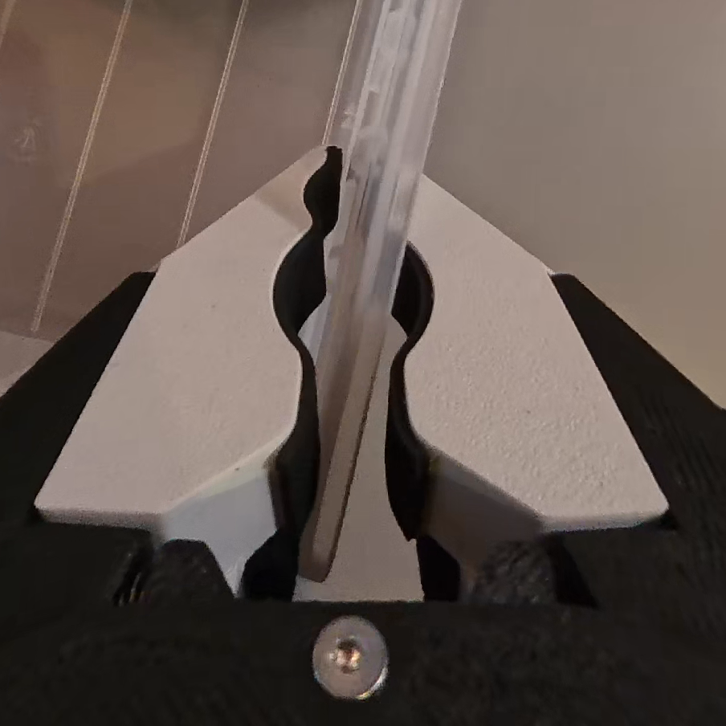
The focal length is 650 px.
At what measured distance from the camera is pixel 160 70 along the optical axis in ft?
0.594

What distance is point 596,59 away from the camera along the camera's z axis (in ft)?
0.618

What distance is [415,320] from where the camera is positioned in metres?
0.105

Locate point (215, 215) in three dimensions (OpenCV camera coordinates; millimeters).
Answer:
(-44, -46, 188)

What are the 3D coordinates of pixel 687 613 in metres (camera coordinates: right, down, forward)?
(0.028, 0.020, 0.063)

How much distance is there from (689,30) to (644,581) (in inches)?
7.59

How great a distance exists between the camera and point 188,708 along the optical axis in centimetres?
5.5

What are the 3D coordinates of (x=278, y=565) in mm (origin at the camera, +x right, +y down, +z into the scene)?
(-23, 50, 189)

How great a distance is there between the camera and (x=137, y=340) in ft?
0.282

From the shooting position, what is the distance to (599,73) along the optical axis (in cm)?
18.9

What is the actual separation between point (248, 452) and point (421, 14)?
0.289ft

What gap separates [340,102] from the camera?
18.5 cm

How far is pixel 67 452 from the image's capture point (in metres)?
0.074

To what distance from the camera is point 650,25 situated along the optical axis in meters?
0.188
